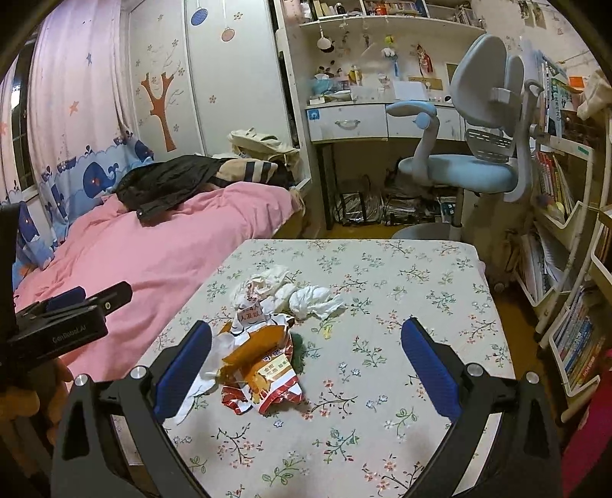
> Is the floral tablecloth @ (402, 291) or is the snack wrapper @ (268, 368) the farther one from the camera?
I think the floral tablecloth.
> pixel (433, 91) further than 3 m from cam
no
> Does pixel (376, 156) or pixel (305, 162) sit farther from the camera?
Pixel (376, 156) is the farther one.
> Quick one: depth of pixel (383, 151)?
Roughly 1.48 m.
